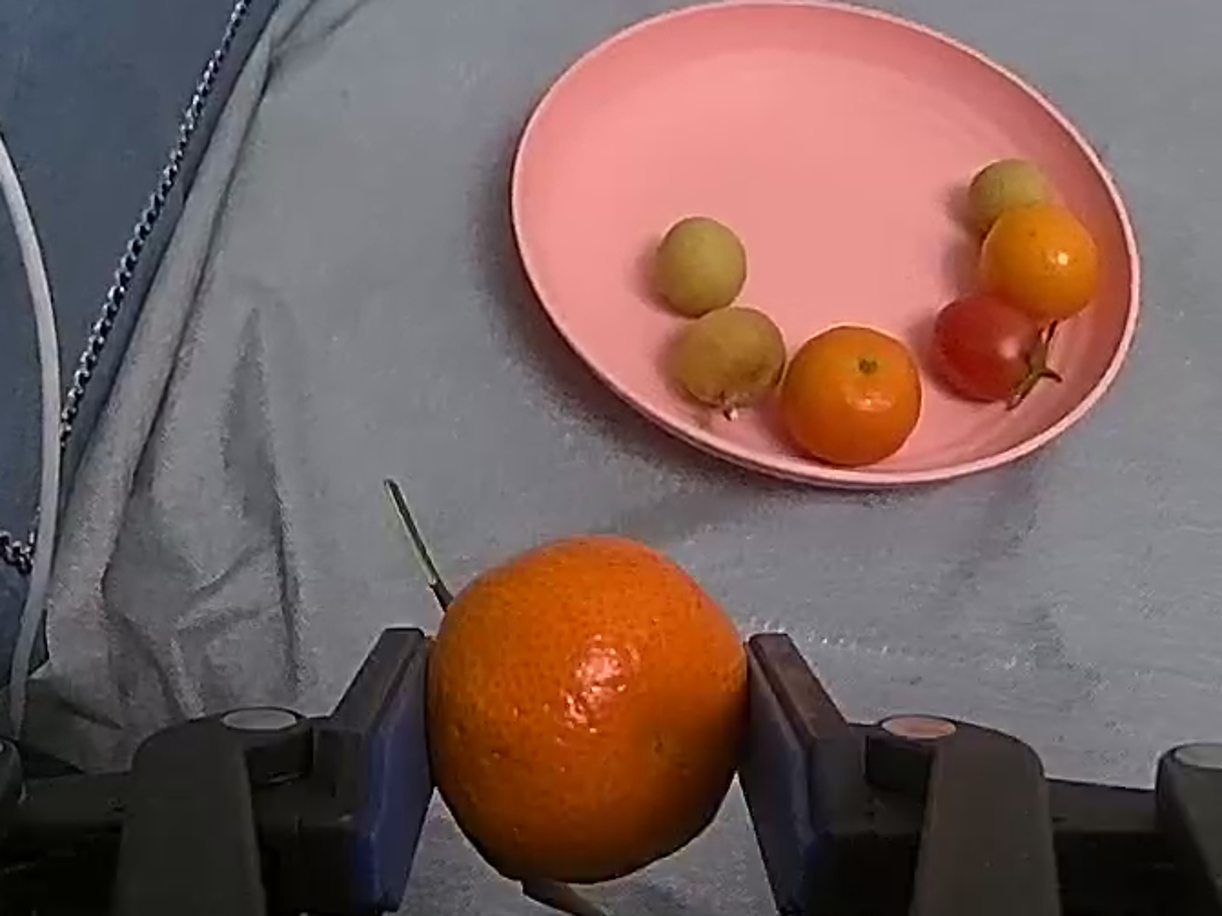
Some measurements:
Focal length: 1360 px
When adding a border on one side to centre the red tomato located at column 989, row 346, which side gets the border, right or left? Right
Where should a robot be, right or left of the red tomato located at column 989, row 346, to pull it away from the side edge of the picture it's nearest? Left
If someone said the red tomato located at column 989, row 346 is farther from the camera than the orange fruit located at column 585, row 676, would they be right or wrong? Right
